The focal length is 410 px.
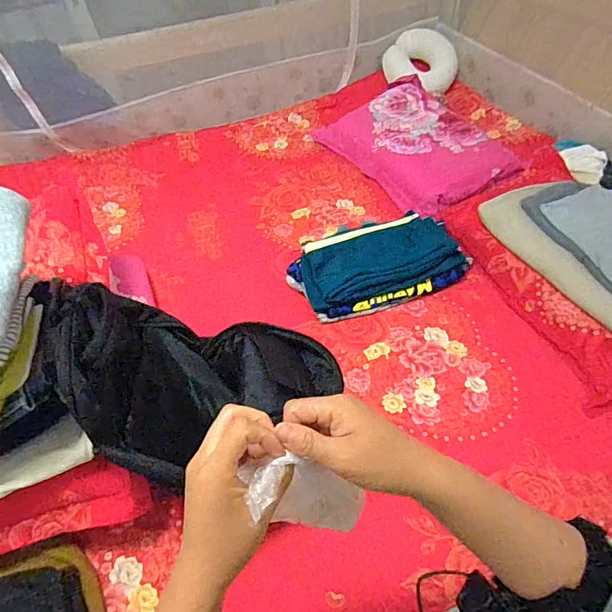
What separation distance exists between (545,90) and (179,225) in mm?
1271

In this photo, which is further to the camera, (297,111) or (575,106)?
(297,111)

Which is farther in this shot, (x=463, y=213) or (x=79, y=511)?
(x=463, y=213)

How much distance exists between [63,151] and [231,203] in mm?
706

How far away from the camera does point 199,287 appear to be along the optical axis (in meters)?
1.15

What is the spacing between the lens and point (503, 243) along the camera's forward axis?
107.7cm

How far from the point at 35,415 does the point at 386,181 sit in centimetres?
119.9

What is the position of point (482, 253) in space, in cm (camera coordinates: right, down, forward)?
(47.0, -13.9, 111.6)

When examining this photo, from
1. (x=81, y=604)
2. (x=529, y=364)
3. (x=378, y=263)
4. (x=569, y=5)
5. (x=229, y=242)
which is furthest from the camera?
(x=569, y=5)

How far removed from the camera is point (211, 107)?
1634 mm

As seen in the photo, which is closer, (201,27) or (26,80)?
(26,80)

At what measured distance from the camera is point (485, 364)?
3.175ft

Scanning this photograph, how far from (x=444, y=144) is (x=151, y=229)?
38.80 inches

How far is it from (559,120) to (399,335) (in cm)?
94.8

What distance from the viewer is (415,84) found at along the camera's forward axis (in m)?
1.59

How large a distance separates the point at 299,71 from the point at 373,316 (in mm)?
1121

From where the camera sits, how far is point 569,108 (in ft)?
4.33

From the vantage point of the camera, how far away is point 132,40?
56.09 inches

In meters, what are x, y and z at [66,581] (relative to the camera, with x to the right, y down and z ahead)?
(-0.391, 0.450, 0.660)

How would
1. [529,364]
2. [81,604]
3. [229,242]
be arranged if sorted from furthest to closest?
1. [229,242]
2. [529,364]
3. [81,604]

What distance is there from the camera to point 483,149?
135.0 centimetres

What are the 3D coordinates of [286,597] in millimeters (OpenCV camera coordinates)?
(-33, 485, 681)

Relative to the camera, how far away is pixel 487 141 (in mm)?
1366
